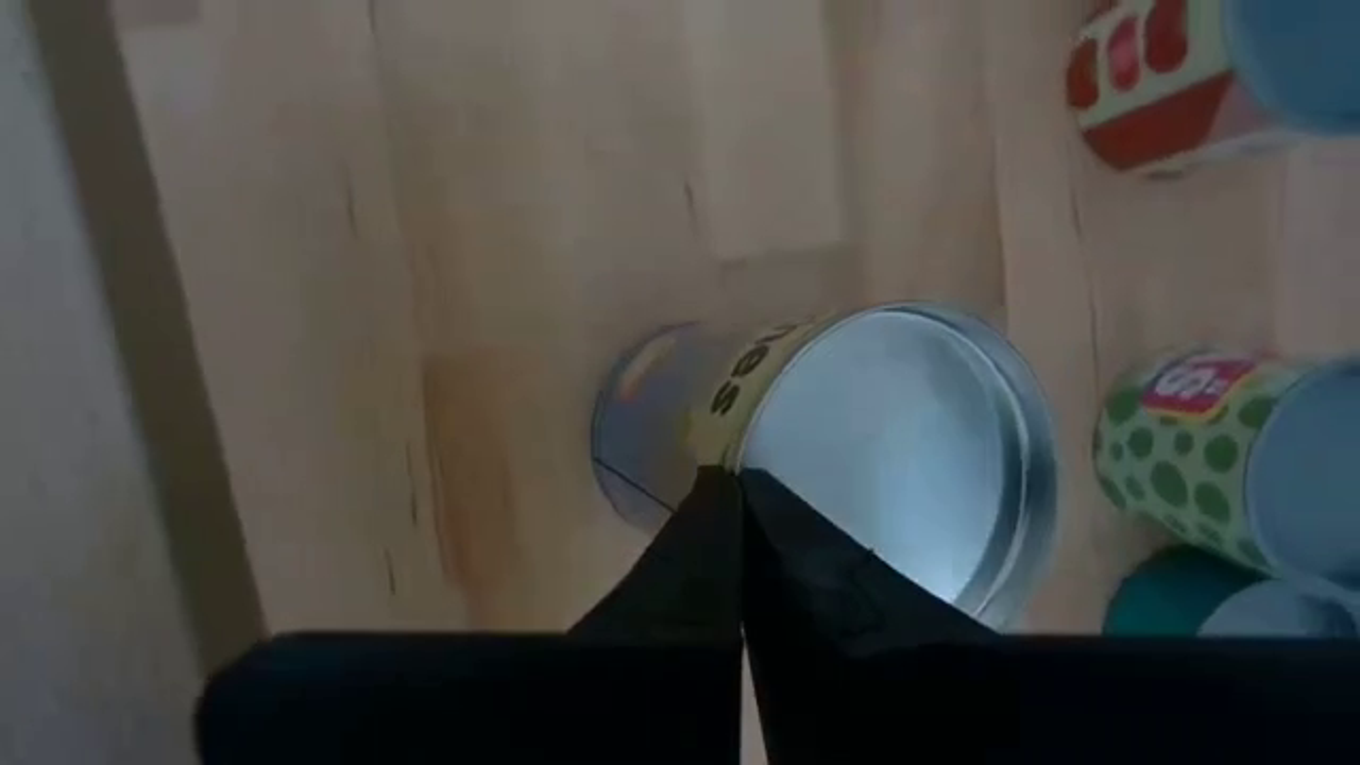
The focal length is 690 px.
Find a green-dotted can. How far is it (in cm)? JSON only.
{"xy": [1225, 447], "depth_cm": 17.7}
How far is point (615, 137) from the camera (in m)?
0.20
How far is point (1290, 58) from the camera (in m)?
0.16
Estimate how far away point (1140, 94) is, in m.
0.19
